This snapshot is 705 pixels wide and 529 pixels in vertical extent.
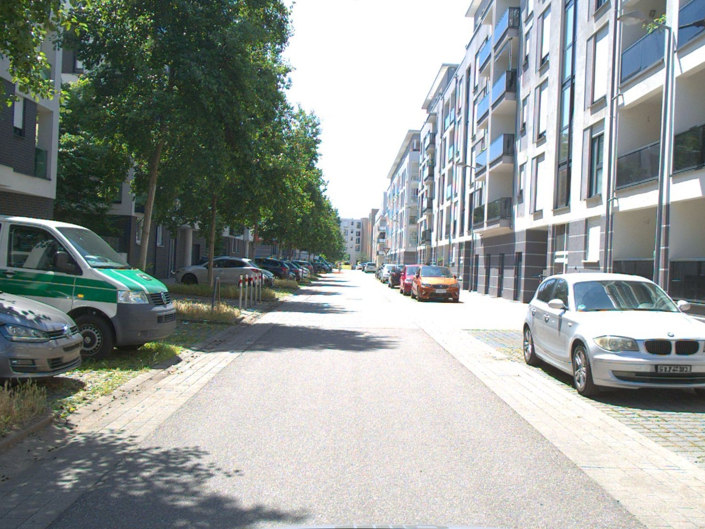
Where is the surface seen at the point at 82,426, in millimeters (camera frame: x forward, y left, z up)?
(6688, 2532, -1445)

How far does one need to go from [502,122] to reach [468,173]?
982cm

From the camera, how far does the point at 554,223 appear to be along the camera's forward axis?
26635 millimetres

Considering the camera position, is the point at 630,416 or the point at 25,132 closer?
the point at 630,416

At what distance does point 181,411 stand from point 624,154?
55.2 ft

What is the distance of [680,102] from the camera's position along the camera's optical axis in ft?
55.5

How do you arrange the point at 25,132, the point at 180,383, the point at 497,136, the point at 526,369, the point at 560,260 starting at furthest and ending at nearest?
the point at 497,136
the point at 560,260
the point at 25,132
the point at 526,369
the point at 180,383

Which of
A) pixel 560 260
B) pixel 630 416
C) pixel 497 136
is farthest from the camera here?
pixel 497 136

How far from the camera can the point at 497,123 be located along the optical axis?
36.5 metres

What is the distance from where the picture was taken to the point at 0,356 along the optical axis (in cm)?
728

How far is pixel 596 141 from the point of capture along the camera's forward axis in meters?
22.8

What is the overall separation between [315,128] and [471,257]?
16.3 m

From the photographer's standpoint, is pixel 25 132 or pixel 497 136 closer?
pixel 25 132

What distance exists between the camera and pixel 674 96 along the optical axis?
16965 millimetres

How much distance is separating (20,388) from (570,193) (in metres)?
21.0

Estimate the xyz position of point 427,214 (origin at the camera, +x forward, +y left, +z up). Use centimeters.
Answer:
(6862, -722, 460)

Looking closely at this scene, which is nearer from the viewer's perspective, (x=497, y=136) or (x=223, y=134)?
(x=223, y=134)

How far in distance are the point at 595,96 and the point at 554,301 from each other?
49.4ft

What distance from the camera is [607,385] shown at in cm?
831

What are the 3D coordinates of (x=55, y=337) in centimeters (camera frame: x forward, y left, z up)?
(776, 324, -76)

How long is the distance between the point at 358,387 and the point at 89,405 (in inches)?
123

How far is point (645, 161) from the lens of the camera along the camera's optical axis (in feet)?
67.2

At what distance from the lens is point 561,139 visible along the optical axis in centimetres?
2660
